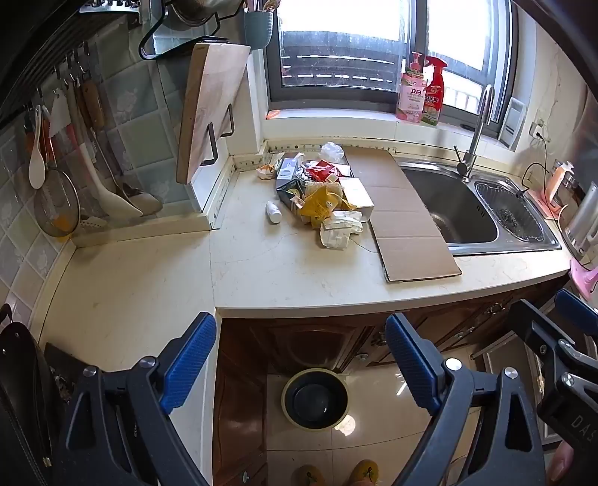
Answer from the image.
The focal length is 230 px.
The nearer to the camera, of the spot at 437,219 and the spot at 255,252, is the spot at 255,252.
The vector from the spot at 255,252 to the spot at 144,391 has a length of 37 cm.
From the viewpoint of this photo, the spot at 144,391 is 6 cm away.
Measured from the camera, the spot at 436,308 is 43 cm away.
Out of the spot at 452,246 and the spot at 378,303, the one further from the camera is the spot at 452,246.
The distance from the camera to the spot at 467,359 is 89 cm.
